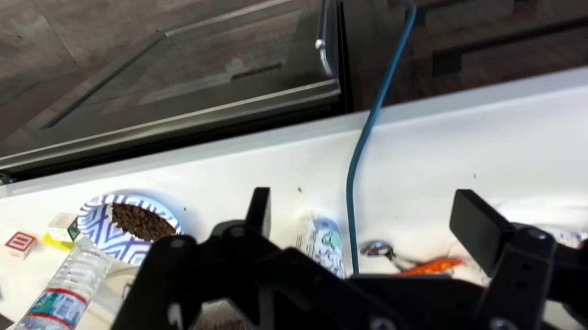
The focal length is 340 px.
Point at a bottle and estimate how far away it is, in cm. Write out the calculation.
Location: (56, 310)
Edges: (49, 281), (85, 307)
Apparent size = sqrt((85 - 49)**2 + (307 - 281)**2) = 44 px
Actual size ~ 6.1 cm
Depth = focal length * actual size / apparent size = 340 * 6.1 / 44 = 47.1 cm
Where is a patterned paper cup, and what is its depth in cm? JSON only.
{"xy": [119, 243], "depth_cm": 50.9}
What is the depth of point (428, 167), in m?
0.398
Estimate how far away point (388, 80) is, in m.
0.373
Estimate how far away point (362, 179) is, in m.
0.417
